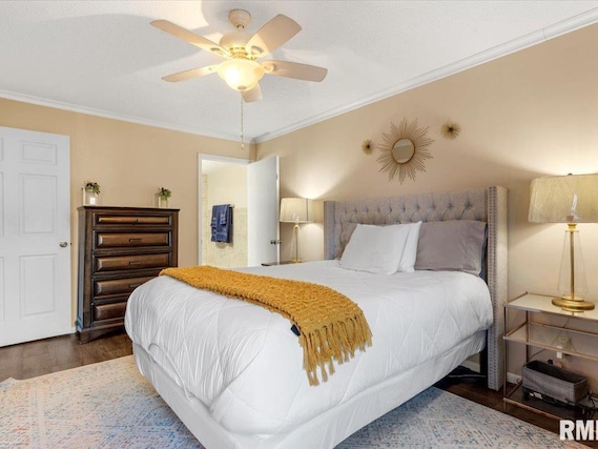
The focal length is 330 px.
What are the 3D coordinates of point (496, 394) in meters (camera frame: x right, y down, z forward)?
(1.31, 1.13, 2.18)

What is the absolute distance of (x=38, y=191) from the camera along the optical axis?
344 cm

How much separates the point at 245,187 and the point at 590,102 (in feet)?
15.9

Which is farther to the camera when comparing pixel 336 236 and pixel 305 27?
pixel 336 236

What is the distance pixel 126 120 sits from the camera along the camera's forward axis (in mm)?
4016

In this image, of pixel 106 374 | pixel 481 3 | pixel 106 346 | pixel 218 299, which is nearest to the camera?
pixel 218 299

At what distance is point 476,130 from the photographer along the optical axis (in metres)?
2.59

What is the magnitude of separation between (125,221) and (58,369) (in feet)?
4.83

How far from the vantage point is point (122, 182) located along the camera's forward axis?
4.02m

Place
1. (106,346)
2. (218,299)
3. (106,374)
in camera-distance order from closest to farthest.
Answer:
(218,299), (106,374), (106,346)

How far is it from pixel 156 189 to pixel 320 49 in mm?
2797

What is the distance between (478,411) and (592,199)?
1.38 meters

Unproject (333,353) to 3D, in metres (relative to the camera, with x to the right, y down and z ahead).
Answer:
(0.14, 0.51, 1.31)

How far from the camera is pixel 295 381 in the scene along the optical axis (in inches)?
47.6

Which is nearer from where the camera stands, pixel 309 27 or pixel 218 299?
pixel 218 299

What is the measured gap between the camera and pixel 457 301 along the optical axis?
1.97 metres

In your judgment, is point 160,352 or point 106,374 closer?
point 160,352

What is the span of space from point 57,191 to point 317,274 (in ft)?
9.68

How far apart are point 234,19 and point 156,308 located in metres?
1.77

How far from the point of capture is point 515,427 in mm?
1818

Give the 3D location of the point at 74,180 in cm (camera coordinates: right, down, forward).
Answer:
(-243, -48, 369)

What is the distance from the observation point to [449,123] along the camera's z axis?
108 inches

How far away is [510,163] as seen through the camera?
2.40m
